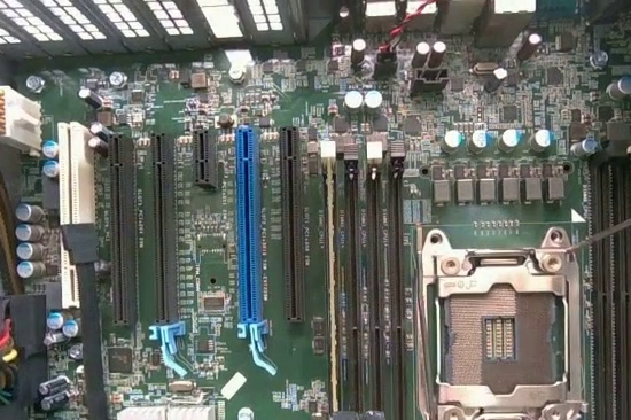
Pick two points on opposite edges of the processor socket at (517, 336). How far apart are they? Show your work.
Physical span ≈ 7.6 cm
Edge pixels: (417, 338), (580, 335)
Apparent span = √((580 - 417)² + (338 - 335)²) = 163 px
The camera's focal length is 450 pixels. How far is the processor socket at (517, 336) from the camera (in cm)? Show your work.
Depth = focal length · physical span / apparent span = 450 · 7.6 / 163 = 21.0 cm
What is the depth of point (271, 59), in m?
0.22
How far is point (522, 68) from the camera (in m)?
0.21
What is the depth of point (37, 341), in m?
0.21
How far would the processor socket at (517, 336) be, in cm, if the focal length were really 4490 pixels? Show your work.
Depth = focal length · physical span / apparent span = 4490 · 7.6 / 163 = 209.3 cm
